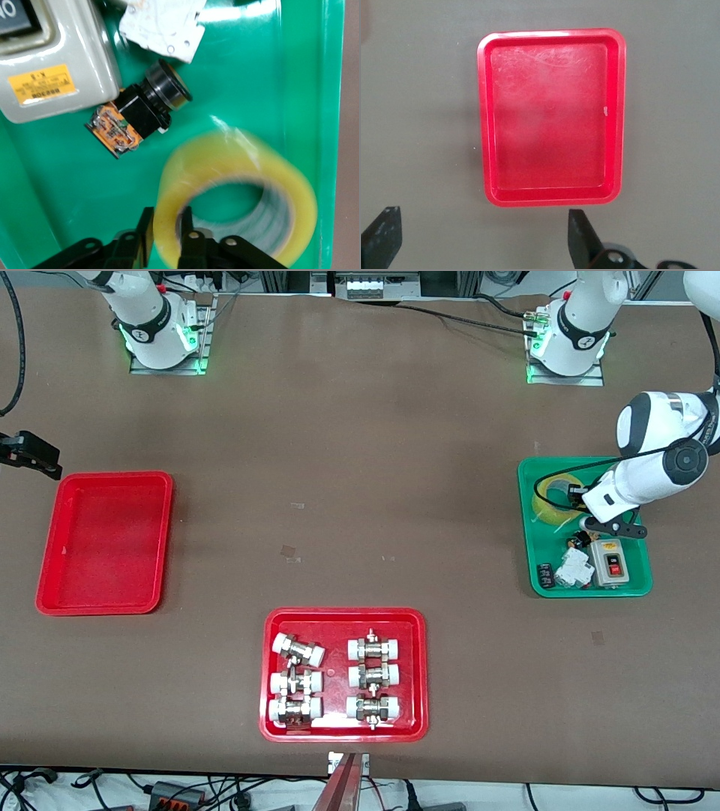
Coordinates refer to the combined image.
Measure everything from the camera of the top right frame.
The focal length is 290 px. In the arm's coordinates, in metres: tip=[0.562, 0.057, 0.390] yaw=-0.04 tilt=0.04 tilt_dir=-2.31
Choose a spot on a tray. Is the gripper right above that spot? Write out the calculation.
Tray: at (552, 117)
Spot straight below the gripper: (503, 112)
Gap right in the image: about 0.094 m
Gap up in the image: about -0.009 m
Image right, in the arm's axes = (cos(yaw), sin(yaw)) = (cos(-0.04), sin(-0.04)) = (0.999, -0.040)
Image up, in the arm's axes = (-sin(yaw), cos(yaw)) = (0.040, 0.999)
Move = gap right * image right + gap up * image up = 0.094 * (0.999, -0.040) + (-0.009) * (0.040, 0.999) = (0.094, -0.013) m
Target = tip + move = (0.562, 0.057) + (0.094, -0.013) = (0.656, 0.044) m
Distance to move = sqrt(0.094^2 + (-0.013)^2) = 0.095 m
Lined up (within 0.02 m)? 0.095 >= 0.02, so no
